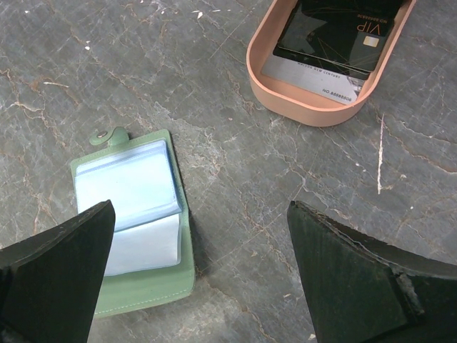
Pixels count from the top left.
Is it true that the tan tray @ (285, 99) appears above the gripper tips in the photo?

yes

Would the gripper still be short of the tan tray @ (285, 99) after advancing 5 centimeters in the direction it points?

yes

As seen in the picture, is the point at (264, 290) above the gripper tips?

no

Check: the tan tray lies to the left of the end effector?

no

